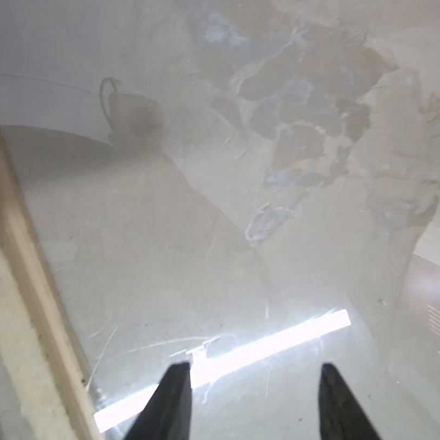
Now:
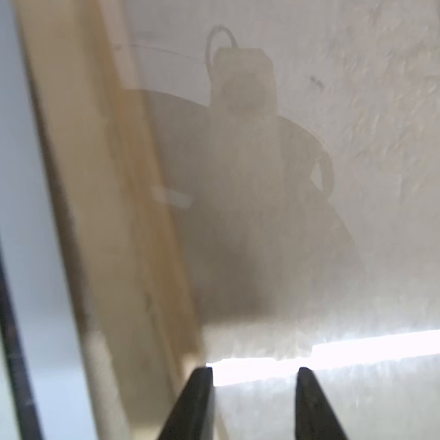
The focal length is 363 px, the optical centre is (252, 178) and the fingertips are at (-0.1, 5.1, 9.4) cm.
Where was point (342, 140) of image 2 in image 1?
[138, 118]
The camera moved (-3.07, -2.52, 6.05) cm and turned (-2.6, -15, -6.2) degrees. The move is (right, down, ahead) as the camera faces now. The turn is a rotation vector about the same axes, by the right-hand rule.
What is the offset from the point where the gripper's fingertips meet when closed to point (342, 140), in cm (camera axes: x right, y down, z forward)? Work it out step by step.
In image 1: (138, 118)
Lens distortion: small
With the camera's turn undone = (138, 118) rotated by (2.6, 15, 6.2) degrees = (244, 97)
Disparity in x = 244 − 342 = -98 px
Pixels from centre = 244 − 252 = -8 px
Depth = (focal length × move right − pixels from centre × move ahead) / disparity = (363 × (-3.07) − (-8) × 6.05) / (-98) = (-1114.41 − (-48.4)) / (-98) = -1066.01 / (-98) = 10.9 cm
Right of the camera = (x − centre x) × depth / focal length = (342 − 252) × 10.9 / 363 = 2.7 cm
Down from the camera = (y − centre y) × depth / focal length = (140 − 178) × 10.9 / 363 = -1.1 cm
Offset = (right, down, depth) − fingertips = (2.7, -1.1, 10.9) − (-0.1, 5.1, 9.4) = (2.8, -6.2, 1.5) cm
Would the fingertips close on that exact spot? no
